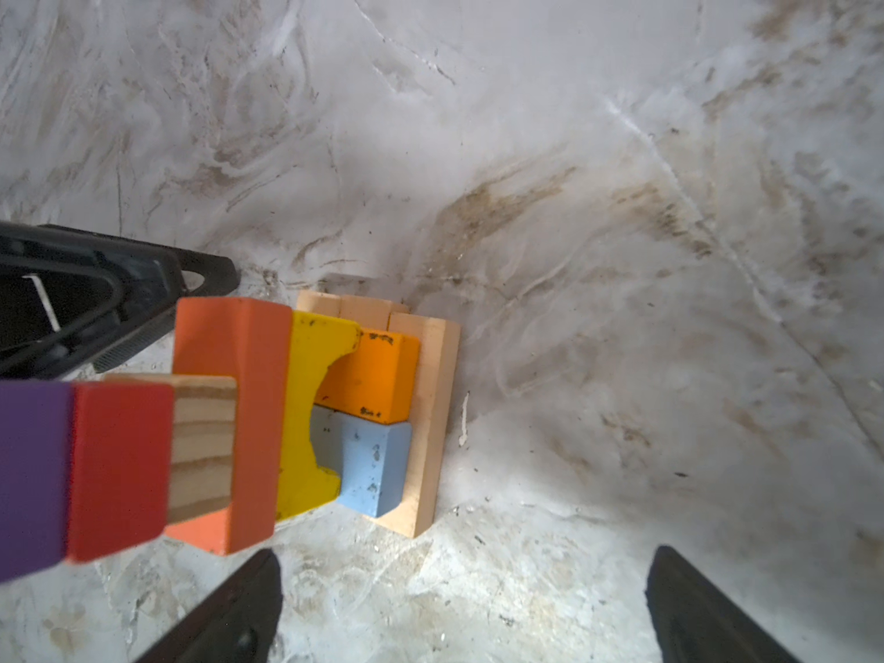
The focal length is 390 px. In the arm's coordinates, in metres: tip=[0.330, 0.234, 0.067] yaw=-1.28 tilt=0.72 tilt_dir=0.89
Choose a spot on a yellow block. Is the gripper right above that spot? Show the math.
Yellow block: pixel (324, 337)
Going straight down, the gripper lands at: (523, 514)
Error right in the picture: about -0.045 m
Error up in the picture: about 0.055 m
Picture right, in the arm's axes = (cos(yaw), sin(yaw)) = (cos(-1.28), sin(-1.28)) = (0.287, -0.958)
Picture up, in the arm's axes = (-sin(yaw), cos(yaw)) = (0.958, 0.287)
Move = error right * picture right + error up * picture up = -0.045 * (0.287, -0.958) + 0.055 * (0.958, 0.287) = (0.040, 0.059) m
Target = tip + move = (0.330, 0.234) + (0.040, 0.059) = (0.370, 0.293) m
Distance to move = sqrt(0.040^2 + 0.059^2) = 0.071 m
Lined up (within 0.02 m)? 0.071 >= 0.02, so no
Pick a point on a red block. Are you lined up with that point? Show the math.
Red block: pixel (123, 412)
Going straight down, the gripper lands at: (523, 514)
Error right in the picture: about -0.047 m
Error up in the picture: about 0.036 m
Picture right, in the arm's axes = (cos(yaw), sin(yaw)) = (cos(-1.28), sin(-1.28)) = (0.287, -0.958)
Picture up, in the arm's axes = (-sin(yaw), cos(yaw)) = (0.958, 0.287)
Move = error right * picture right + error up * picture up = -0.047 * (0.287, -0.958) + 0.036 * (0.958, 0.287) = (0.021, 0.055) m
Target = tip + move = (0.330, 0.234) + (0.021, 0.055) = (0.351, 0.289) m
Distance to move = sqrt(0.021^2 + 0.055^2) = 0.059 m
Lined up (within 0.02 m)? 0.059 >= 0.02, so no
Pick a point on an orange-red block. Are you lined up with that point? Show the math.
Orange-red block: pixel (232, 332)
Going straight down, the gripper lands at: (523, 514)
Error right in the picture: about -0.049 m
Error up in the picture: about 0.053 m
Picture right, in the arm's axes = (cos(yaw), sin(yaw)) = (cos(-1.28), sin(-1.28)) = (0.287, -0.958)
Picture up, in the arm's axes = (-sin(yaw), cos(yaw)) = (0.958, 0.287)
Move = error right * picture right + error up * picture up = -0.049 * (0.287, -0.958) + 0.053 * (0.958, 0.287) = (0.037, 0.062) m
Target = tip + move = (0.330, 0.234) + (0.037, 0.062) = (0.367, 0.296) m
Distance to move = sqrt(0.037^2 + 0.062^2) = 0.072 m
Lined up (within 0.02 m)? 0.072 >= 0.02, so no
